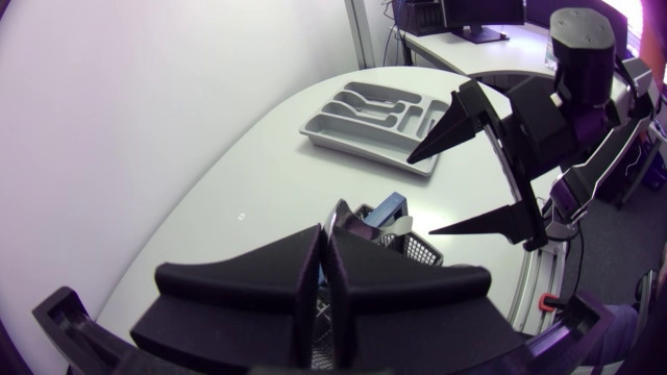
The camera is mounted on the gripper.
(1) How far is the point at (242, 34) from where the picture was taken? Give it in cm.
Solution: 68.2cm
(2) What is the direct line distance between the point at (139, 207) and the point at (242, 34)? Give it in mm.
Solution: 657mm
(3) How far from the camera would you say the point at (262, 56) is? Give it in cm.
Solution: 78.2cm
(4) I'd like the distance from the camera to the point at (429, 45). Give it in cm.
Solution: 97.8cm
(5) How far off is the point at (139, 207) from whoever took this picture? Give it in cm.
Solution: 55.3cm
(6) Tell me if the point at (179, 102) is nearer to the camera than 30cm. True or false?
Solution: false
